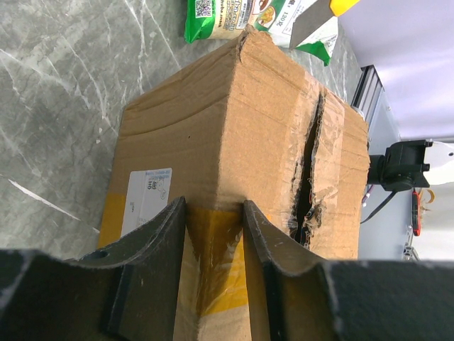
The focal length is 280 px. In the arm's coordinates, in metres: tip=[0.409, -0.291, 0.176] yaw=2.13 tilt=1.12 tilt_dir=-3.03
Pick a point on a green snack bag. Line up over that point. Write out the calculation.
Green snack bag: at (213, 19)
Spot straight below the gripper: (215, 205)
Error right in the picture ≈ 0.080 m
Error up in the picture ≈ 0.190 m
Picture right, in the arm's axes = (cos(yaw), sin(yaw)) = (cos(2.13), sin(2.13)) = (-0.531, 0.848)
Picture up, in the arm's axes = (-sin(yaw), cos(yaw)) = (-0.848, -0.531)
Move = error right × picture right + error up × picture up = 0.080 × (-0.531, 0.848) + 0.190 × (-0.848, -0.531) = (-0.204, -0.033) m
Target = tip + move = (0.409, -0.291) + (-0.204, -0.033) = (0.205, -0.324) m
Distance to move = √((-0.204)² + (-0.033)²) = 0.207 m
Lined up before the move (within 0.02 m)? 0.207 ≥ 0.02, so no
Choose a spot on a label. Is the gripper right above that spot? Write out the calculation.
Label: at (149, 186)
Spot straight below the gripper: (215, 205)
Error right in the picture ≈ -0.010 m
Error up in the picture ≈ 0.010 m
Picture right, in the arm's axes = (cos(yaw), sin(yaw)) = (cos(2.13), sin(2.13)) = (-0.531, 0.848)
Picture up, in the arm's axes = (-sin(yaw), cos(yaw)) = (-0.848, -0.531)
Move = error right × picture right + error up × picture up = -0.010 × (-0.531, 0.848) + 0.010 × (-0.848, -0.531) = (-0.003, -0.014) m
Target = tip + move = (0.409, -0.291) + (-0.003, -0.014) = (0.406, -0.305) m
Distance to move = √((-0.003)² + (-0.014)²) = 0.014 m
Lined up (within 0.02 m)? 0.014 < 0.02, so yes
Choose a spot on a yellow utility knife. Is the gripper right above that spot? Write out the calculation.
Yellow utility knife: at (322, 10)
Spot straight below the gripper: (215, 205)
Error right in the picture ≈ 0.047 m
Error up in the picture ≈ 0.112 m
Picture right, in the arm's axes = (cos(yaw), sin(yaw)) = (cos(2.13), sin(2.13)) = (-0.531, 0.848)
Picture up, in the arm's axes = (-sin(yaw), cos(yaw)) = (-0.848, -0.531)
Move = error right × picture right + error up × picture up = 0.047 × (-0.531, 0.848) + 0.112 × (-0.848, -0.531) = (-0.120, -0.020) m
Target = tip + move = (0.409, -0.291) + (-0.120, -0.020) = (0.289, -0.311) m
Distance to move = √((-0.120)² + (-0.020)²) = 0.122 m
Lined up (within 0.02 m)? 0.122 ≥ 0.02, so no
